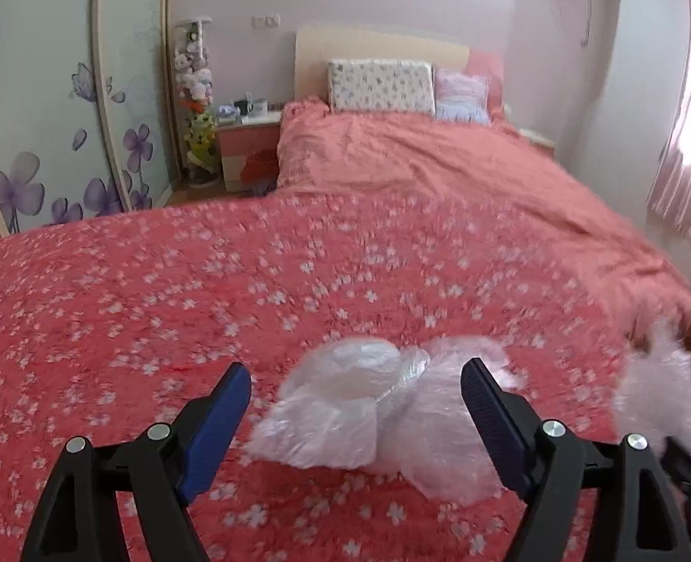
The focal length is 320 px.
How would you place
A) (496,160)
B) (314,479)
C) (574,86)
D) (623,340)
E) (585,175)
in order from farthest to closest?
(585,175)
(574,86)
(496,160)
(623,340)
(314,479)

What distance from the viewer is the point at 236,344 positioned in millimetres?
193

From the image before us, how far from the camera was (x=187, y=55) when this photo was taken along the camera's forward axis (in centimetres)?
142.4

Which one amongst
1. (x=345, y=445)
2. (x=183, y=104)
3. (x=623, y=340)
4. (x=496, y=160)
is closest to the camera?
(x=345, y=445)

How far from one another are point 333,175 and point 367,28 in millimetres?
1452

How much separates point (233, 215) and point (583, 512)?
376 millimetres

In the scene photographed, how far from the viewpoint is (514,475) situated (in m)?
0.063

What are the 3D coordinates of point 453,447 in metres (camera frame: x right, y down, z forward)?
(0.044, 0.068, 0.114)

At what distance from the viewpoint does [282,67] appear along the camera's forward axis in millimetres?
1752

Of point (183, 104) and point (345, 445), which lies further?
point (183, 104)

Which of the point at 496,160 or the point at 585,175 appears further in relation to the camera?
the point at 585,175

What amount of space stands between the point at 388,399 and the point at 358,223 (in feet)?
0.702

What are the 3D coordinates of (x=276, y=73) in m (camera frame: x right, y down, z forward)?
(-0.469, -1.366, 1.775)

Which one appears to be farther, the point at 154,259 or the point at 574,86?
the point at 574,86

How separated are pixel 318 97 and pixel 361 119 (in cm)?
41.0

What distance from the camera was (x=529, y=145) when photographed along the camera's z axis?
1.585 meters

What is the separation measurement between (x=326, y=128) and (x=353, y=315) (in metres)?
1.455

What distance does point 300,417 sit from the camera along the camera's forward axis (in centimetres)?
11.7

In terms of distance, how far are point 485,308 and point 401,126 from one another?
1.585m

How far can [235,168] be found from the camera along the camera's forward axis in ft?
5.934

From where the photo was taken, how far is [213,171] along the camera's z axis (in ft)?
6.401

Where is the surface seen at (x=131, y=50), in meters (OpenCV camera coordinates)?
(-1.151, -1.215, 1.083)

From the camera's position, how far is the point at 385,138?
1391 mm
